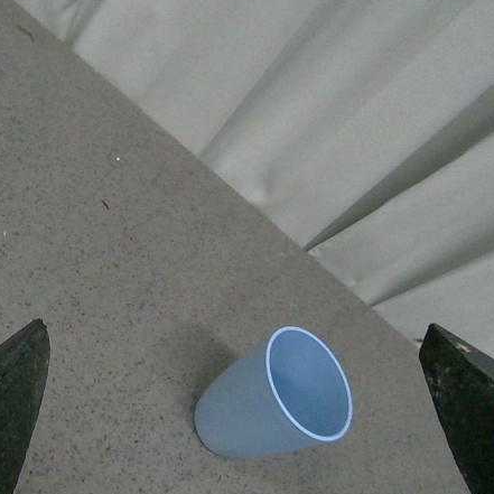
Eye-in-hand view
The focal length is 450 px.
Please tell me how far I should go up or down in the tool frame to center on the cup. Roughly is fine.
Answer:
14 cm down
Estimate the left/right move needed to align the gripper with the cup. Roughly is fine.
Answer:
5 cm right
